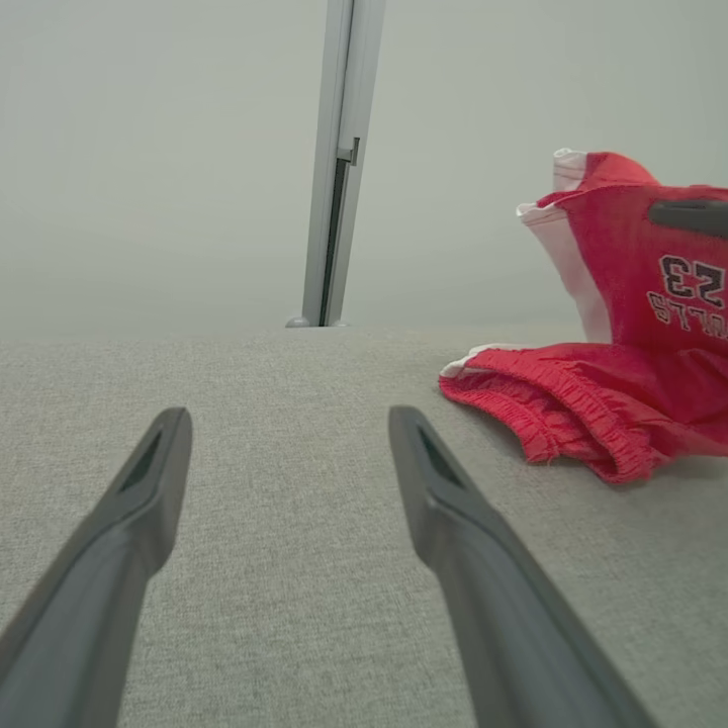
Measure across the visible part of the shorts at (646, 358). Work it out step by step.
Actual size ≈ 15.6 cm
Edge pixels: (593, 471), (726, 189)
Apparent size = sqrt((726 - 593)^2 + (471 - 189)^2) = 312 px
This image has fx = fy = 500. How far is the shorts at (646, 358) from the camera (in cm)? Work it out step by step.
Depth = focal length * actual size / apparent size = 500 * 15.6 / 312 = 25.0 cm
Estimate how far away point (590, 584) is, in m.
0.217
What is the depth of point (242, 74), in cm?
59.7
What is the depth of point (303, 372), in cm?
36.6
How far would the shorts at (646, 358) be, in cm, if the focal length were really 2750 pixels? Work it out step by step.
Depth = focal length * actual size / apparent size = 2750 * 15.6 / 312 = 137.5 cm
